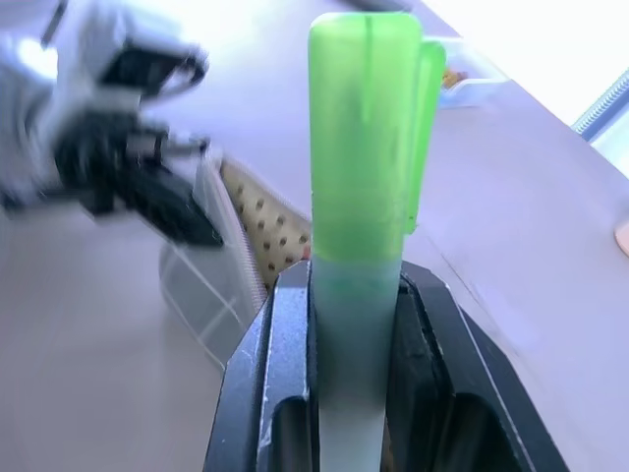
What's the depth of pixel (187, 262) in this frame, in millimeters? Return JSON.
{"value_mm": 213}
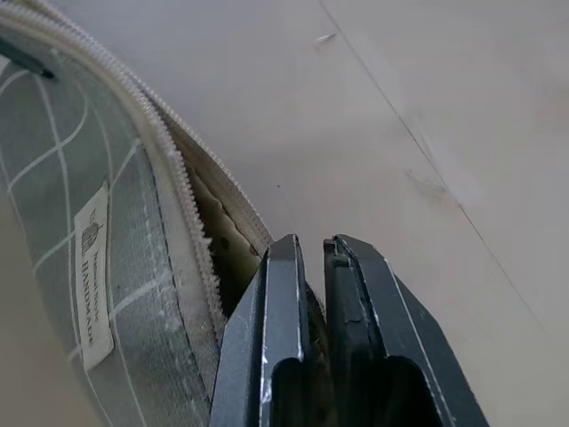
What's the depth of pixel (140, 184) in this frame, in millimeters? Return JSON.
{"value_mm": 107}
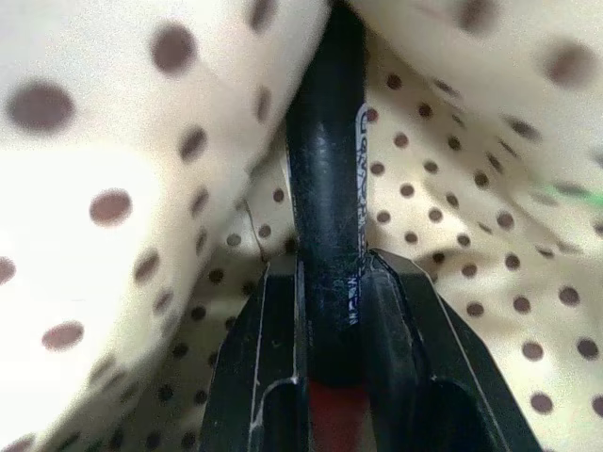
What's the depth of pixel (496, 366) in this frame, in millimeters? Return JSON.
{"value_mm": 63}
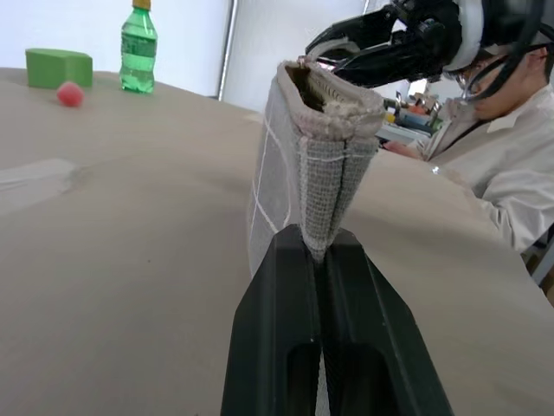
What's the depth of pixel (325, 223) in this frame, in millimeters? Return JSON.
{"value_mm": 71}
